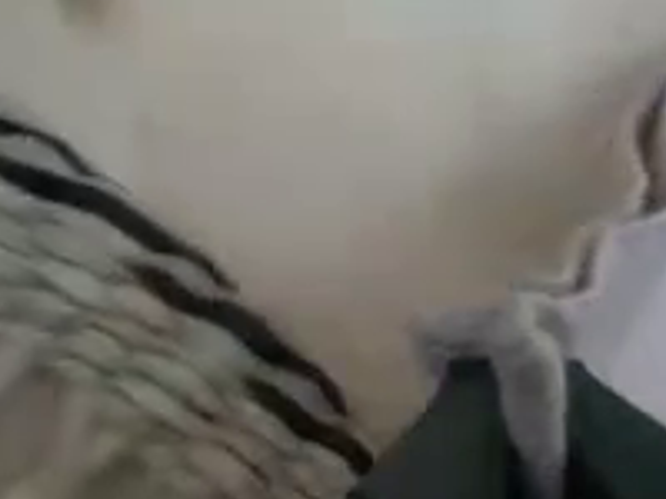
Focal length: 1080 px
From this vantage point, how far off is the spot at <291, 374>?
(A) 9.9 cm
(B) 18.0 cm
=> (B)
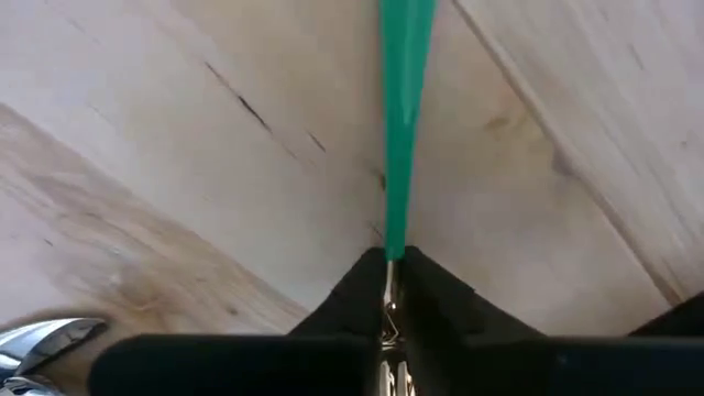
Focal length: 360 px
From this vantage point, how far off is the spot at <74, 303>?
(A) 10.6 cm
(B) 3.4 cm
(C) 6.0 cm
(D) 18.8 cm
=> (A)
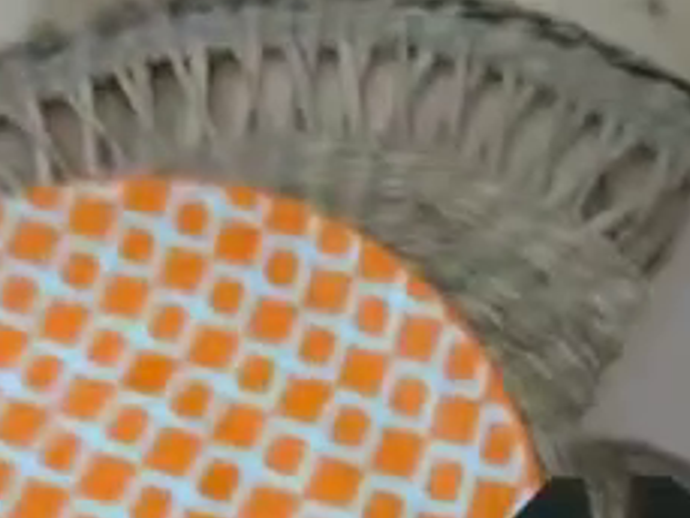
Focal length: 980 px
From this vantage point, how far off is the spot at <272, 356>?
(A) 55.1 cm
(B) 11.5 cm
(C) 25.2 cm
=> (C)
